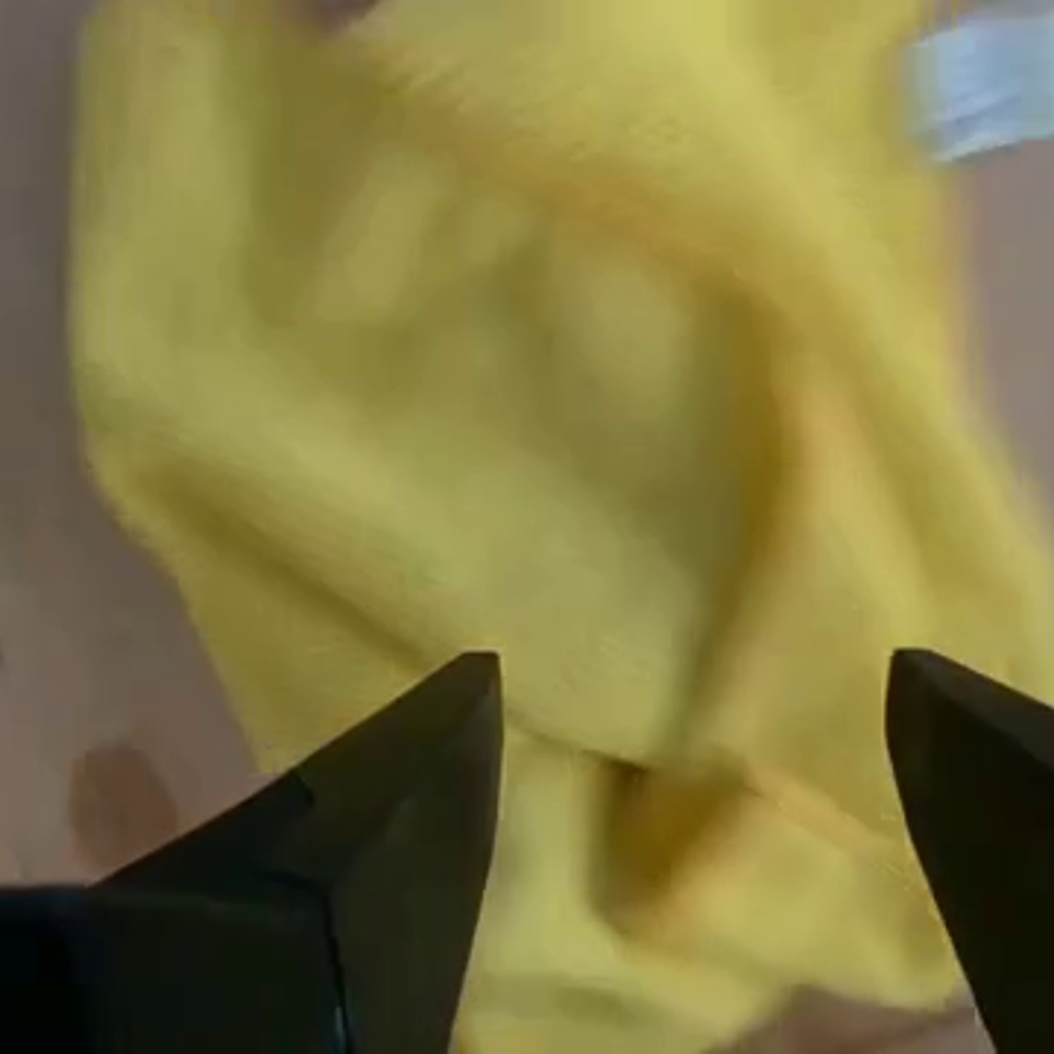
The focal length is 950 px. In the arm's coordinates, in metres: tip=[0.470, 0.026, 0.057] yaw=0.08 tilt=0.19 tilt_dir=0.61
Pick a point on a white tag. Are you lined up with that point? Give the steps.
White tag: pixel (1011, 71)
Spot straight below the gripper: (651, 597)
Offset right in the picture ≈ 0.066 m
Offset up in the picture ≈ 0.078 m
Picture right, in the arm's axes = (cos(yaw), sin(yaw)) = (cos(0.08), sin(0.08)) = (0.997, 0.080)
Picture up, in the arm's axes = (-sin(yaw), cos(yaw)) = (-0.080, 0.997)
Move = offset right × picture right + offset up × picture up = 0.066 × (0.997, 0.080) + 0.078 × (-0.080, 0.997) = (0.060, 0.083) m
New position = tip + move = (0.470, 0.026) + (0.060, 0.083) = (0.530, 0.109) m
Length of the move = √(0.060² + 0.083²) = 0.102 m
Lined up (within 0.02 m)? 0.102 ≥ 0.02, so no
